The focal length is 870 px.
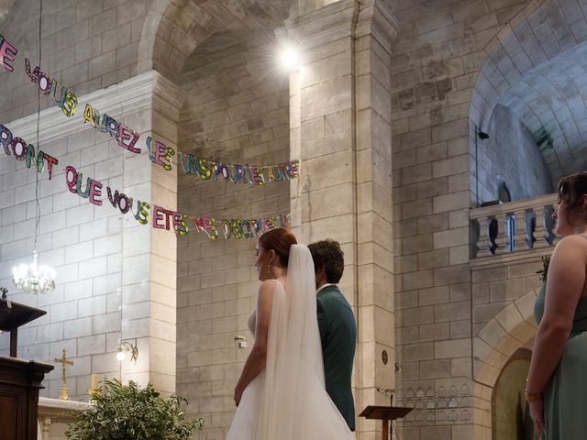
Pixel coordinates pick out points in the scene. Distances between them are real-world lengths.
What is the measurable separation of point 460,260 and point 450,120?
2034mm

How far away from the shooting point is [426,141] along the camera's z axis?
40.6ft

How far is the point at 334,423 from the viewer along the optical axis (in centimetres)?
354

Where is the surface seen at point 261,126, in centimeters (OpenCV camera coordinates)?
(-57, -168, 1566)

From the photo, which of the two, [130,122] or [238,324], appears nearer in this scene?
[130,122]

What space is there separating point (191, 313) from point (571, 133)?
7.92 metres

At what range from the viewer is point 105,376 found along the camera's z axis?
37.4 feet

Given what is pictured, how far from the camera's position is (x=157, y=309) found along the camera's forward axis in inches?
444

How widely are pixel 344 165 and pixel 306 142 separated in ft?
1.92

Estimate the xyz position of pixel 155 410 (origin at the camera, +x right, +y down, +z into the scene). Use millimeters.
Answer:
(-913, 1258, 5727)

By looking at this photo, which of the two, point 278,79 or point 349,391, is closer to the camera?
point 349,391

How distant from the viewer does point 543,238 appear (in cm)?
1103

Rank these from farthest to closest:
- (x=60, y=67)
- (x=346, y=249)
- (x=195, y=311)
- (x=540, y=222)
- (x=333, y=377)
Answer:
(x=195, y=311), (x=60, y=67), (x=540, y=222), (x=346, y=249), (x=333, y=377)

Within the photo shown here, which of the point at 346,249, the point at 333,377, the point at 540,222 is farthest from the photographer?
the point at 540,222

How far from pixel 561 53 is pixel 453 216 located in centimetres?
346

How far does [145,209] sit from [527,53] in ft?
19.3

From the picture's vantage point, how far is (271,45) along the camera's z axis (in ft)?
48.4

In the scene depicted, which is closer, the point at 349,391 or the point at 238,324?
the point at 349,391

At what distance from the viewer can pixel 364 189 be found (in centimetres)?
951

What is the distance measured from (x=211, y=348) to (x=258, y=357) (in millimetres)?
11836

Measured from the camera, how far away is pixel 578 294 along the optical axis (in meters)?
2.63

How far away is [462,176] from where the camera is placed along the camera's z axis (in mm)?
11953

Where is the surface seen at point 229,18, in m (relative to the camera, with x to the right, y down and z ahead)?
(-0.95, -3.01, 12.95)
